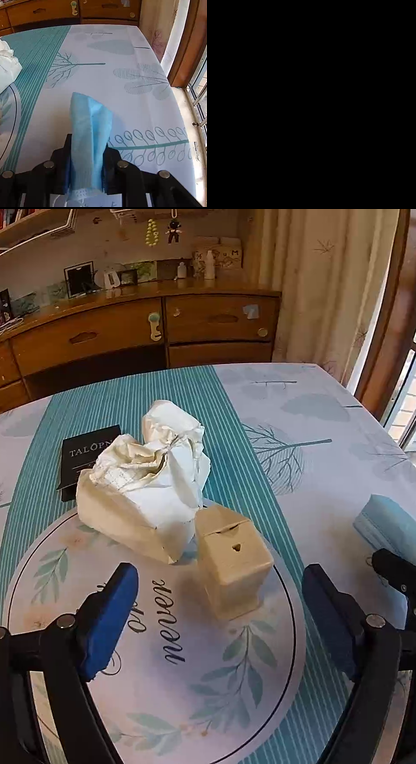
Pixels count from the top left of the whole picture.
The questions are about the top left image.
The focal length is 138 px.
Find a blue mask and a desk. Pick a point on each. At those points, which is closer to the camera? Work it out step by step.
Blue mask: at (90, 121), depth ≈ 9.7 cm
Desk: at (112, 53), depth ≈ 22.0 cm
Comparison: 9.7 < 22.0
Closer: blue mask
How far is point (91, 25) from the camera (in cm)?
31.3
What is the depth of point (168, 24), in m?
0.356
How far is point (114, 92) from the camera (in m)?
0.163
